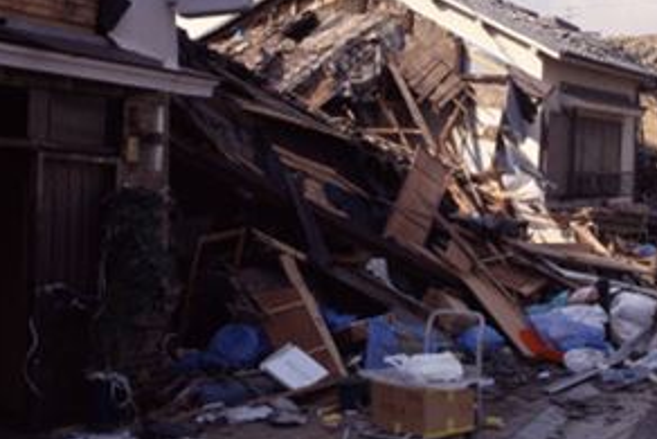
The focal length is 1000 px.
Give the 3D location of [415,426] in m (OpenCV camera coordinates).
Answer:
(0.70, 1.66, 8.01)

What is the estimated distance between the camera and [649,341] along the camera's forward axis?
42.9ft

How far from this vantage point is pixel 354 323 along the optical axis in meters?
11.3

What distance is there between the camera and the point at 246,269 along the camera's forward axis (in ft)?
38.0

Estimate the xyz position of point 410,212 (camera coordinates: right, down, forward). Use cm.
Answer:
(113, -9, 1363)

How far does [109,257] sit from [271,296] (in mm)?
2457

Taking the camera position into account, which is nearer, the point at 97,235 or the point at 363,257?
the point at 97,235

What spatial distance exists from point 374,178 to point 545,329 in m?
3.83

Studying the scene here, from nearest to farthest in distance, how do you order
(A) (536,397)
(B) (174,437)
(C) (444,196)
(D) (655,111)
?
(B) (174,437)
(A) (536,397)
(C) (444,196)
(D) (655,111)

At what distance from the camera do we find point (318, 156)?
14523 millimetres

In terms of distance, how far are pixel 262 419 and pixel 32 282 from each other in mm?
2317

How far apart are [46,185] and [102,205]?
655 mm

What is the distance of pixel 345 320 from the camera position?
450 inches

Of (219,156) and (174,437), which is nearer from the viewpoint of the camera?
(174,437)

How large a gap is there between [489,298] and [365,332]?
2.60m

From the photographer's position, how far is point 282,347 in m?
10.4

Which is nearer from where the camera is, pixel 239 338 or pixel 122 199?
pixel 122 199

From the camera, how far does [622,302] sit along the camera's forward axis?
13097 millimetres

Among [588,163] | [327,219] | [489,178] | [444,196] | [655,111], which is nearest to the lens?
[327,219]

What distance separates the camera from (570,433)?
30.6 feet

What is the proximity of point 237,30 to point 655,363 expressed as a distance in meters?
13.5

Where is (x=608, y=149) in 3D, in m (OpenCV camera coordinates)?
(6.68, -1.67, 23.45)

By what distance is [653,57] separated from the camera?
118ft
